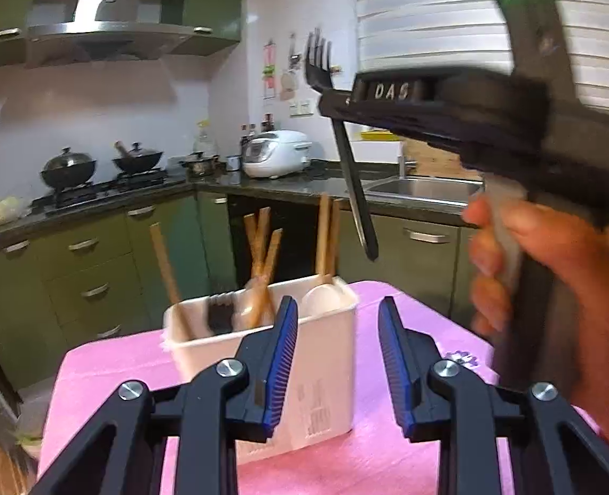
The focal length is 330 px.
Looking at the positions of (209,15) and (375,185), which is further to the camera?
(209,15)

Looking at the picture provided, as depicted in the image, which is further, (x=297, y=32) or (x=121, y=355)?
(x=297, y=32)

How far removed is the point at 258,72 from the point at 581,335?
82.06 inches

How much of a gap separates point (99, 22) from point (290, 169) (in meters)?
1.214

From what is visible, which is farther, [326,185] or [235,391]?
[326,185]

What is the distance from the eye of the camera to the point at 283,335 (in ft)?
0.333

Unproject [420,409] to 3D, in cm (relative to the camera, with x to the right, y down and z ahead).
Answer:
(2.8, 4.1, 7.1)

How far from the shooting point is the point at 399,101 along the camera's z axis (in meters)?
0.108

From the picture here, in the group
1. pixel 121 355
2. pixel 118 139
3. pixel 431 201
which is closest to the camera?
pixel 121 355

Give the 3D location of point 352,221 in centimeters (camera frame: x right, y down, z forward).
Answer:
(14.7, -7.9, 100.0)

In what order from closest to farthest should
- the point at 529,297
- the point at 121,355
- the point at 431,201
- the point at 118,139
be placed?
the point at 529,297 < the point at 121,355 < the point at 431,201 < the point at 118,139

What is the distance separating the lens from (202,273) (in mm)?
1744

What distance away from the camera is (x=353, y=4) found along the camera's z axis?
1.329 m

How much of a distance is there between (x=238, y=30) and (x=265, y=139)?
0.943m

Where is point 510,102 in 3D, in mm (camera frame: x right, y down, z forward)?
(59, -42, 75)

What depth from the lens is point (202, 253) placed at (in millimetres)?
1721

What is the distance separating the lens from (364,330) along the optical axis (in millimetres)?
466

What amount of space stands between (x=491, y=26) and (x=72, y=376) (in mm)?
1692

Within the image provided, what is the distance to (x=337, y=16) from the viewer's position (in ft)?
4.552

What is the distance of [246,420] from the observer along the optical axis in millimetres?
68

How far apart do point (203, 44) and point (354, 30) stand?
95.5cm

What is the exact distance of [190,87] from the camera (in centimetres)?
198.1

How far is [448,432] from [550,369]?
0.073 meters
